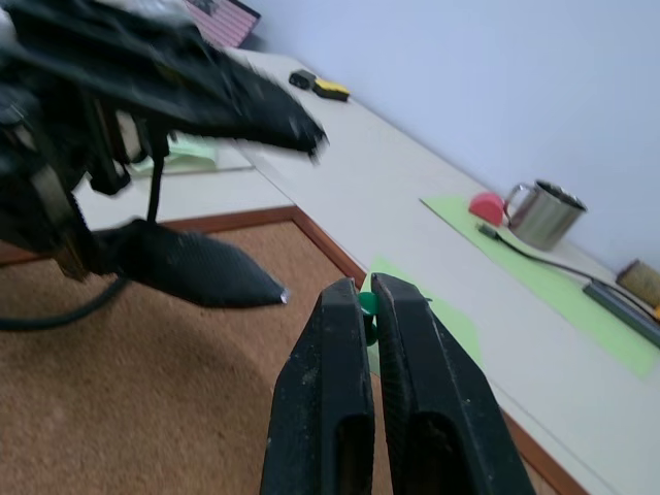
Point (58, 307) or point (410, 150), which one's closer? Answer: point (58, 307)
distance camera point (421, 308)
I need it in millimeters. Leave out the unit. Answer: 79
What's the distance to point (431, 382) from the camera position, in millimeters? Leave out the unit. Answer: 63
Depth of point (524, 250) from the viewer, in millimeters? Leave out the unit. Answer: 501
